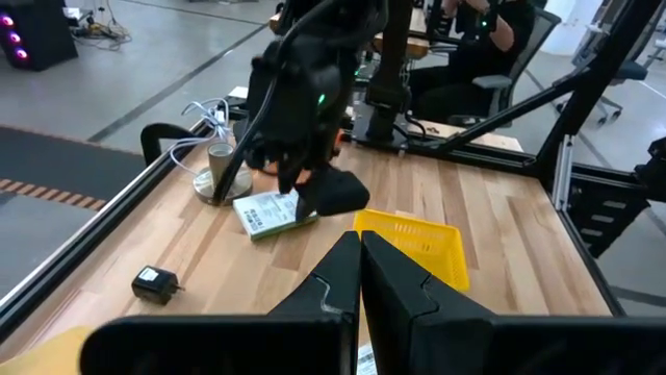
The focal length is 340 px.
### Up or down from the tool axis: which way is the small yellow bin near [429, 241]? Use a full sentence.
For pointing at the small yellow bin near [429, 241], the required vertical shift in the gripper's own frame is down.

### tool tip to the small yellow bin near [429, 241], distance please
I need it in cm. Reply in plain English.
Straight-line range from the fingertips to the small yellow bin near [429, 241]: 43.6 cm.

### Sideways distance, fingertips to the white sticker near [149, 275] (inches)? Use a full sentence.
Lining my fingers up with the white sticker near [149, 275] takes a sideways move of 9.3 in to the left.

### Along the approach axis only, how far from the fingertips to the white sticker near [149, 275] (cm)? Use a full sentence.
Depth-wise, along the approach, the white sticker near [149, 275] lies in front of the fingers by 24.8 cm.

